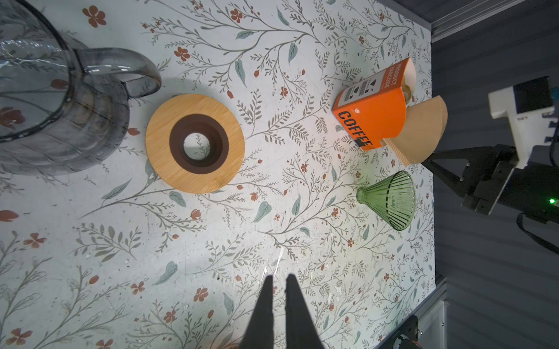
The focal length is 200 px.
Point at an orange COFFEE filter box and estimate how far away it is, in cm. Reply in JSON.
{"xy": [369, 106], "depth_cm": 29.8}
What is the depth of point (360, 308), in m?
0.41
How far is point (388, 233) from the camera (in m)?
0.46
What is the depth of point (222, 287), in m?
0.26
